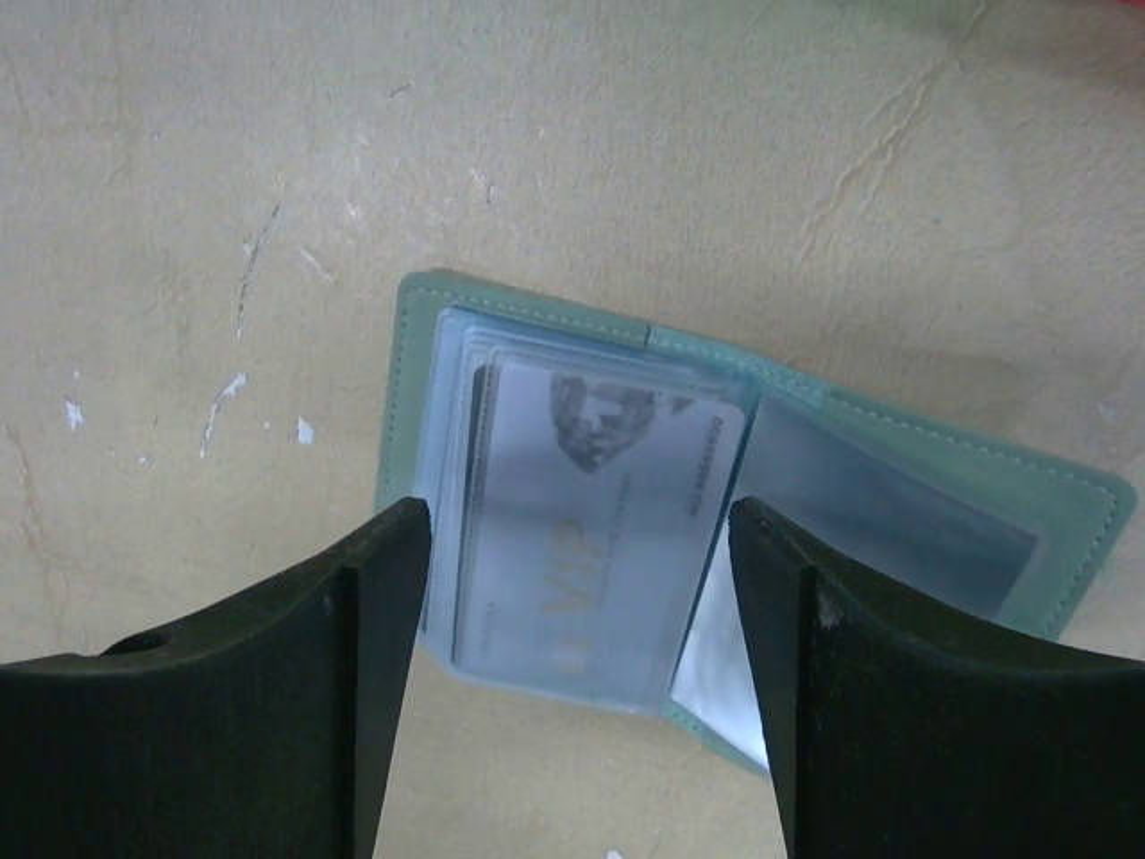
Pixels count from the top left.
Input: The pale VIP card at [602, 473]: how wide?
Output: 56 mm
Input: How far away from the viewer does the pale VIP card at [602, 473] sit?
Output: 160 mm
